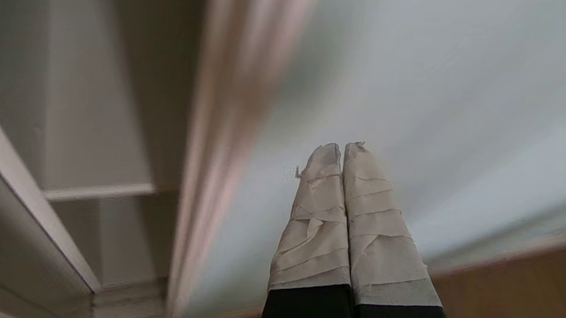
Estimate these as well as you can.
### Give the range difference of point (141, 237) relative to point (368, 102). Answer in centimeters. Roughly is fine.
63

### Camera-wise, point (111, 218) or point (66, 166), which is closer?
point (66, 166)

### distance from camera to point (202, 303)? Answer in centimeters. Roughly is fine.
65

